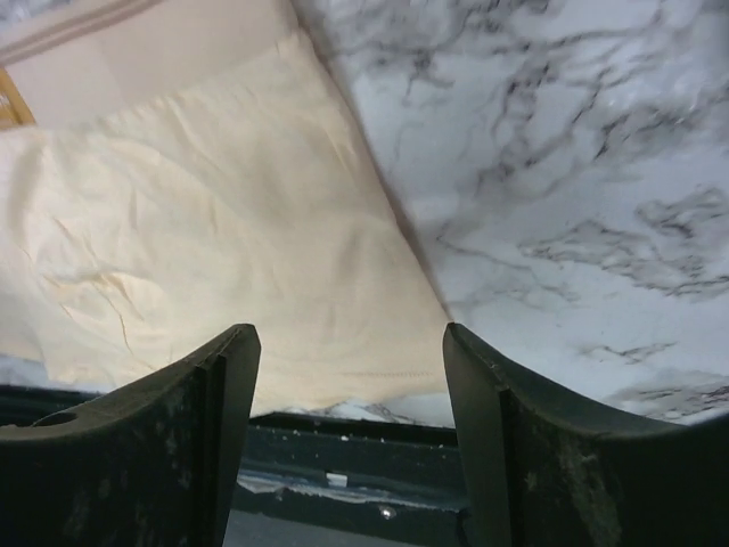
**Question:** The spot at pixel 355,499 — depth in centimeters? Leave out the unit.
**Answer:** 32.2

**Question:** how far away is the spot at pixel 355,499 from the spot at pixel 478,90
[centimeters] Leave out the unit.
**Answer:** 28.7

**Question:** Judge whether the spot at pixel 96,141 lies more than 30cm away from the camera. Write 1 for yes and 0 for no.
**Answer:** 0

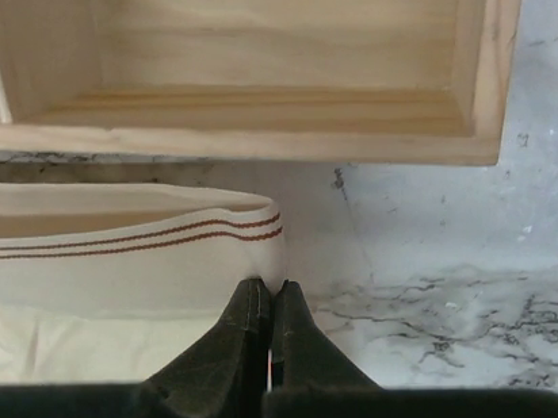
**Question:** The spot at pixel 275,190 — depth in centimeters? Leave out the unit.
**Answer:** 17.6

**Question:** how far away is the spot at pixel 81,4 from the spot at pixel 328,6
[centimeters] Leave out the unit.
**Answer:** 7.1

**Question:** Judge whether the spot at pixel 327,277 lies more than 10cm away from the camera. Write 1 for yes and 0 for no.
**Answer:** 1

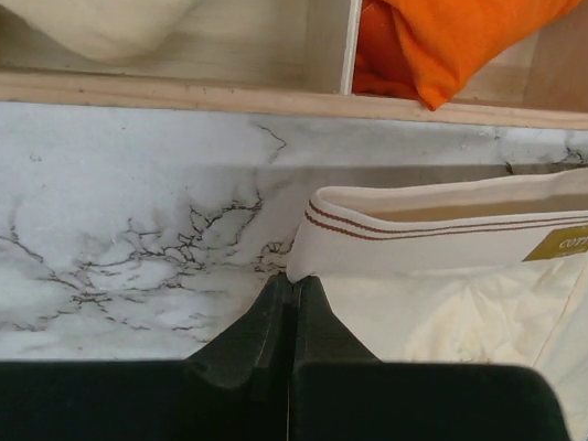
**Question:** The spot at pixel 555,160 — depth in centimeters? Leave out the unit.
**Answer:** 22.5

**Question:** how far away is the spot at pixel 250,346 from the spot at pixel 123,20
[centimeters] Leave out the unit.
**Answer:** 9.4

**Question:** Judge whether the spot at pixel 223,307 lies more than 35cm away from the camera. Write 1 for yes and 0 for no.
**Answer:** 0

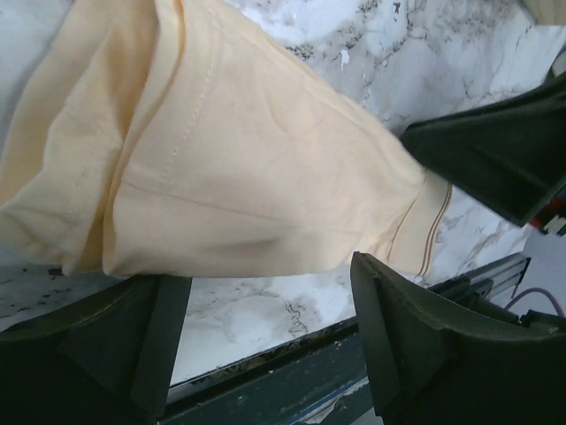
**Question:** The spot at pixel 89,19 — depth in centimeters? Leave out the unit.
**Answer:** 10.0

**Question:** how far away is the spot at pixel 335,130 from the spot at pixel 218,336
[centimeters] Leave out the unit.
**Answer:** 12.3

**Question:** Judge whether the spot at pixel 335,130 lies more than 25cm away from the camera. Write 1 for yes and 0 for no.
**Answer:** 0

